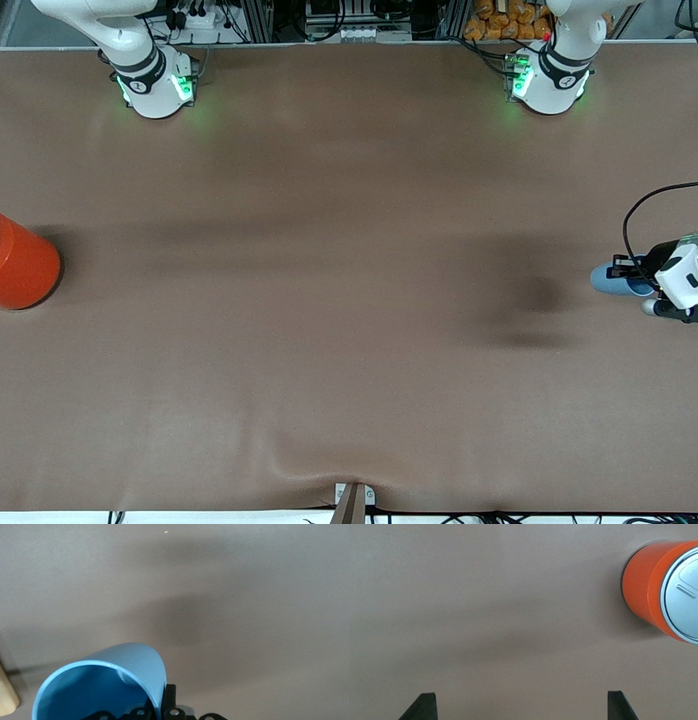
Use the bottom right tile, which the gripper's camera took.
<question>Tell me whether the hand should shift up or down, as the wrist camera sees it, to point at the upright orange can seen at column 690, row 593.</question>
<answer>up</answer>
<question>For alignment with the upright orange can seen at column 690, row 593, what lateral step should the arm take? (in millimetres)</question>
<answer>249 to the right</answer>
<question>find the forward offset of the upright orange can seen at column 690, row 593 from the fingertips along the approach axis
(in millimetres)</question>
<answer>297</answer>
